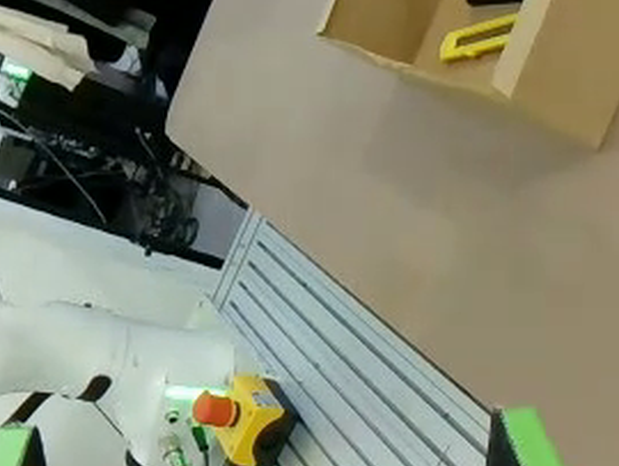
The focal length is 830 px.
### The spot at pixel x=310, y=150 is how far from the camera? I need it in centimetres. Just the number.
77

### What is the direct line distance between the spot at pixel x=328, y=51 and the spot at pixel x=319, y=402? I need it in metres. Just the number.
0.37

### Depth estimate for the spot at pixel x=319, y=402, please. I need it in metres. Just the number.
0.88

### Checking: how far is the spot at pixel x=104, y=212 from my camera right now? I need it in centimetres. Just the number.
345

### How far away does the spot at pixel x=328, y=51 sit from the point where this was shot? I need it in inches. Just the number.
31

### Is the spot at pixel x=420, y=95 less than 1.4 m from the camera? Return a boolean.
true

